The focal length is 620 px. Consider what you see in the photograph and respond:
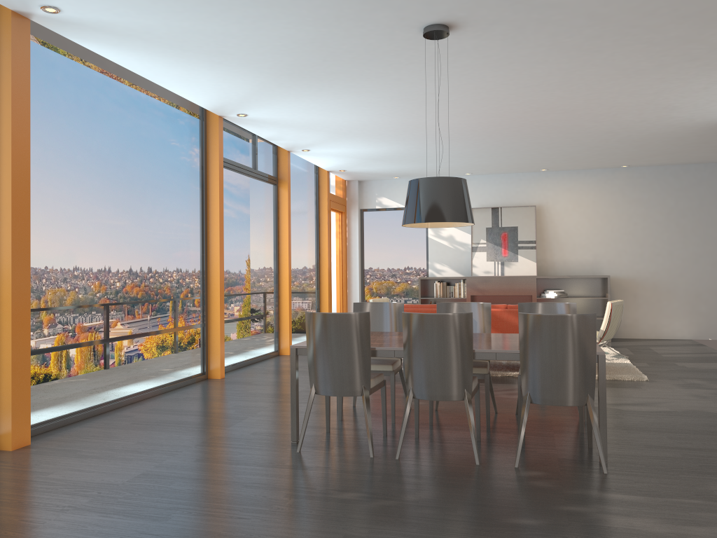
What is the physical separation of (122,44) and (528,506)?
15.1 ft

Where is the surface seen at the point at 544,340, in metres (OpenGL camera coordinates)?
(1.16, -0.48, -3.87)

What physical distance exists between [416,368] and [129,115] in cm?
392

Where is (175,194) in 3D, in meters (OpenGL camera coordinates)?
(-2.02, 0.76, -6.86)

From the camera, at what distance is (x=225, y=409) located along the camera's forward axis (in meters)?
5.70

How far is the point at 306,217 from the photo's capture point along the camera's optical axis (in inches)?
430

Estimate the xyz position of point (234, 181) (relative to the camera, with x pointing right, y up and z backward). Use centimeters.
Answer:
(-165, 108, -824)

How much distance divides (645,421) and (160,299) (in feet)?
15.6

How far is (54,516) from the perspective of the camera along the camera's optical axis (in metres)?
3.18

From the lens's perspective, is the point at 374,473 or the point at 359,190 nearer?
the point at 374,473

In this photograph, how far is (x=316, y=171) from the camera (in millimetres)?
11436

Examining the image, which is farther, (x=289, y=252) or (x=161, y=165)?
(x=289, y=252)

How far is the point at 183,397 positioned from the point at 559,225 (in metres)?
8.08

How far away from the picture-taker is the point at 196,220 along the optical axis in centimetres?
728

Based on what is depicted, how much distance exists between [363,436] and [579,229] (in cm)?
832

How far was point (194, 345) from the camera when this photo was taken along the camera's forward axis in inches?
283

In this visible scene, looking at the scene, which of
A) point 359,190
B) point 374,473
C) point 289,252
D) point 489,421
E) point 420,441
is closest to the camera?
point 374,473

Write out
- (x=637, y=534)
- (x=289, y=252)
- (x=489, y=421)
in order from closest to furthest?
(x=637, y=534) → (x=489, y=421) → (x=289, y=252)

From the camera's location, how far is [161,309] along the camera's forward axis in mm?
6558

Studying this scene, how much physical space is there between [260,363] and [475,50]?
5170mm

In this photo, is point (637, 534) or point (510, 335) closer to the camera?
point (637, 534)

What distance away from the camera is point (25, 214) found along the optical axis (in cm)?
455

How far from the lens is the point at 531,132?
849cm
